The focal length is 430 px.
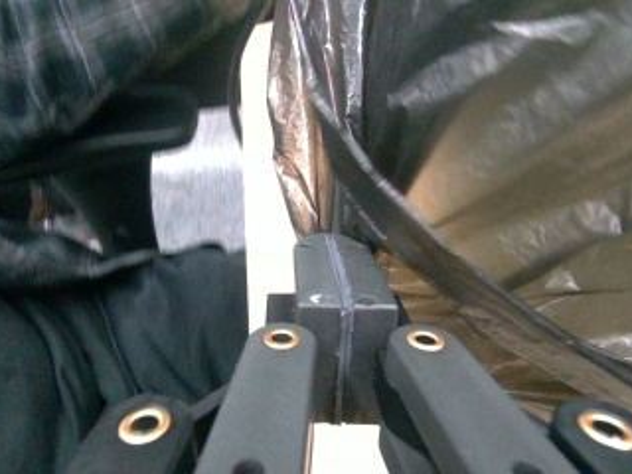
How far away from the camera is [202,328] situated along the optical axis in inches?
12.66

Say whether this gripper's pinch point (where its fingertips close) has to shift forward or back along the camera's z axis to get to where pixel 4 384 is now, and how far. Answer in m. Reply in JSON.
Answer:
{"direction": "forward", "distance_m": 0.120}

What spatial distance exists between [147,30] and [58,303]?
0.21m

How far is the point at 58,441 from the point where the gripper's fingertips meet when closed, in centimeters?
23.3

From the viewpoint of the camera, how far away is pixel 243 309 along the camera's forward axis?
1.077ft

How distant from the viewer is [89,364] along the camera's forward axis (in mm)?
284

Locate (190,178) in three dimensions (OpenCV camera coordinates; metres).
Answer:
(-0.415, -0.192, 1.389)

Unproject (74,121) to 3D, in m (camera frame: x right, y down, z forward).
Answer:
(-0.201, -0.096, 0.341)

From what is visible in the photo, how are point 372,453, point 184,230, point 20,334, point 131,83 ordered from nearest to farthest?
point 372,453, point 20,334, point 131,83, point 184,230

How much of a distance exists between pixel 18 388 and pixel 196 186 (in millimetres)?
1175

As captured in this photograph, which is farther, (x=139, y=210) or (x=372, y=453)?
(x=139, y=210)

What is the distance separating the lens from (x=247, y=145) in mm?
327

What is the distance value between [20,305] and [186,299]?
114 millimetres

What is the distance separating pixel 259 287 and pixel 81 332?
0.492 ft

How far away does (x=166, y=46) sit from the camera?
324mm

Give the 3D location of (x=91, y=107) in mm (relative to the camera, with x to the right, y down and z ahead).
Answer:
(-184, -106, 338)

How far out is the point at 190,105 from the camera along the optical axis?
381 mm

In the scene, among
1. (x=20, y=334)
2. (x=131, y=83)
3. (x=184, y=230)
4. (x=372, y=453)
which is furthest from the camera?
(x=184, y=230)

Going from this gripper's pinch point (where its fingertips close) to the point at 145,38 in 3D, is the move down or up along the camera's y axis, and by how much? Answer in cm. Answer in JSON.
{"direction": "up", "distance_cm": 15.7}

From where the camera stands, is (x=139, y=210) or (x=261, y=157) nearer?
(x=261, y=157)

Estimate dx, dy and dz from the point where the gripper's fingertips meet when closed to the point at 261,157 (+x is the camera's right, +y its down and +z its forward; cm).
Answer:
(-4.1, -6.5, 20.2)

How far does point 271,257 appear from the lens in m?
0.26

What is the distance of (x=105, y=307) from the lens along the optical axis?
12.72 inches

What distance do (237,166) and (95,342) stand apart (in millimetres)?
1153

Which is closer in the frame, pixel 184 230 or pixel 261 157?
pixel 261 157

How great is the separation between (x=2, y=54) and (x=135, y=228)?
0.665 ft

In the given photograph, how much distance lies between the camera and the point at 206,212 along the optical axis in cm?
129.1
